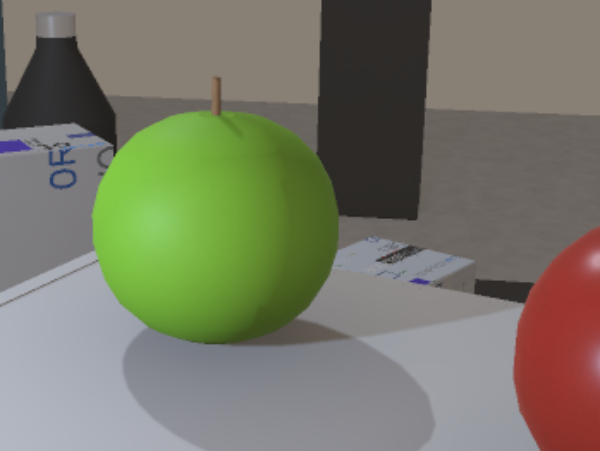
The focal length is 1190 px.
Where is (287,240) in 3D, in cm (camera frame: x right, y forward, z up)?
(-0.3, 30.9, -0.4)

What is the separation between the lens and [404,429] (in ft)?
0.950

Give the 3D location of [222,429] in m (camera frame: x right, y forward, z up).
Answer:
(-0.019, 0.286, -0.049)

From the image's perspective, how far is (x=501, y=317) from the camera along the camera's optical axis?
363 mm

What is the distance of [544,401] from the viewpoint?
23.8 cm

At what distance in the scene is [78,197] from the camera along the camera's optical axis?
606 millimetres

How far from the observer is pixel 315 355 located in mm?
331

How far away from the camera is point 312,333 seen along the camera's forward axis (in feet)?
1.139

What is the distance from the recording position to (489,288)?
4.112ft

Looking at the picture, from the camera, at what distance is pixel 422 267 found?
0.657 m

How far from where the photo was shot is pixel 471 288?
0.673 m

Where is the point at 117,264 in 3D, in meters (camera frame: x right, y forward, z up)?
(-0.049, 0.315, -0.010)
